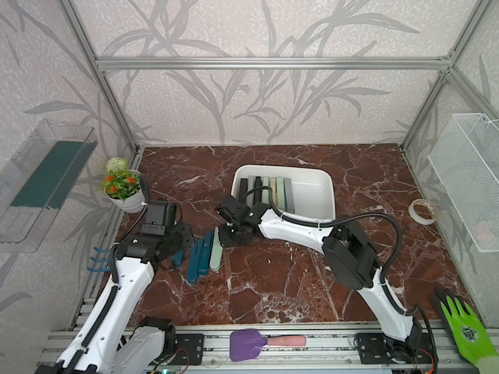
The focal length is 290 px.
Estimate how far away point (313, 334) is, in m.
0.786
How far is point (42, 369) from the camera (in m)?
0.384
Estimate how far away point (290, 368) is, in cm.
72.7
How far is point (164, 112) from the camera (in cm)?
113.9
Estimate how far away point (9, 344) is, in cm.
65.6
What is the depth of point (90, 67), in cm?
94.4
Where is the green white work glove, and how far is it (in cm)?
(473, 343), 75.1 cm
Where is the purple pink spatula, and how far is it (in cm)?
(245, 344), 74.7 cm
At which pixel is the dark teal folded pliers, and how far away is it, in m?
(198, 249), 0.912 m
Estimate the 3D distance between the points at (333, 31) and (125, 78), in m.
0.730
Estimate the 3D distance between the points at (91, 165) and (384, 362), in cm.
105.7
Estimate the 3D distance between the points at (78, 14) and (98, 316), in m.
0.852
